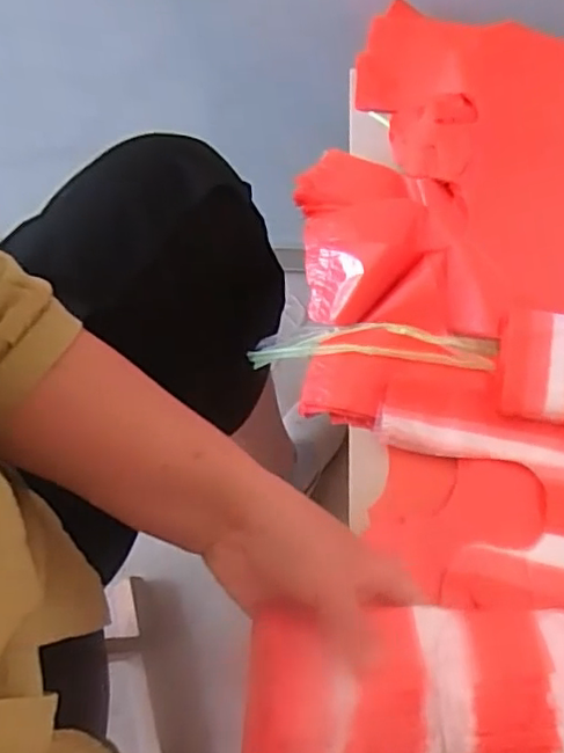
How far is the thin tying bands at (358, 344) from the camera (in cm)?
57.6
